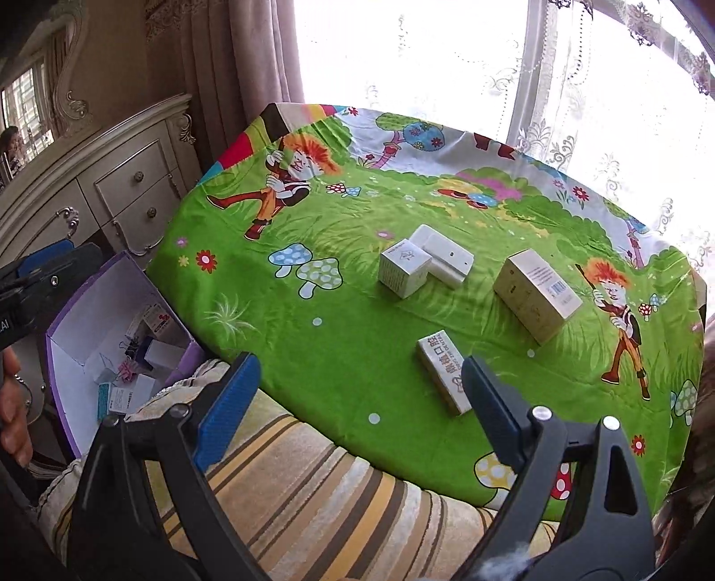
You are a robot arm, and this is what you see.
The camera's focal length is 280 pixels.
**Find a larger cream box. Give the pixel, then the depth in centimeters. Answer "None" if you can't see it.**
column 536, row 293, 24 cm

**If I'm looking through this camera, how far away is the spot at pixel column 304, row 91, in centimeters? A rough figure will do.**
62

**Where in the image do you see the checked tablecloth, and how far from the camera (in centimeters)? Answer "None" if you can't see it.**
None

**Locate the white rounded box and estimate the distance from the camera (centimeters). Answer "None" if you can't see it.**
column 444, row 252, 32 cm

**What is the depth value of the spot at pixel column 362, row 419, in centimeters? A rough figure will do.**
21

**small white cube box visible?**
yes

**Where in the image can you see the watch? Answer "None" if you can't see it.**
None

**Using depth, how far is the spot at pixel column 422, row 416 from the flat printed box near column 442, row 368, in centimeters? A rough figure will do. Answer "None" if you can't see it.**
5

